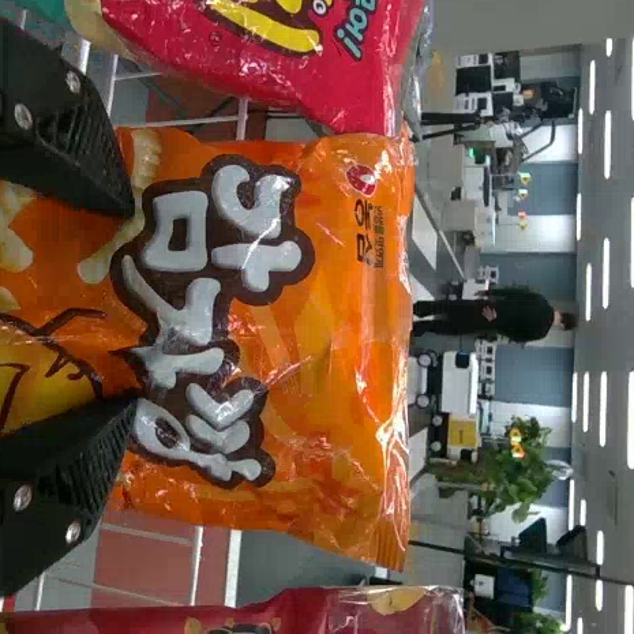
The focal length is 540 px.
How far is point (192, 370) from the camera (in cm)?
15.9
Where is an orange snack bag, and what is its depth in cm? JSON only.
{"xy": [246, 303], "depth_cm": 16.1}
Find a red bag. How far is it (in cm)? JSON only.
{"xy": [312, 47], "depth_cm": 21.3}
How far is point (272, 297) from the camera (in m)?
0.162
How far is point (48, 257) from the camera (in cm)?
16.4
